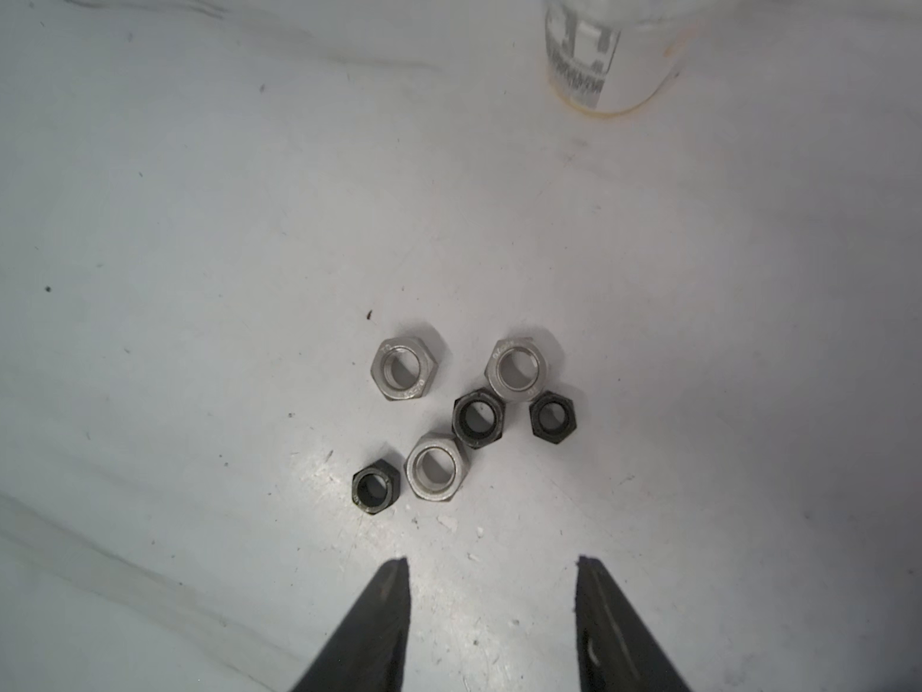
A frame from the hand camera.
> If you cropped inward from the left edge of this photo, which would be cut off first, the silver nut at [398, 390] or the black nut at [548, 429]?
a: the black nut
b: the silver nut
b
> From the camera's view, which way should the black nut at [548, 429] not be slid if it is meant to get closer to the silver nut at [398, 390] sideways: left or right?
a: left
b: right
b
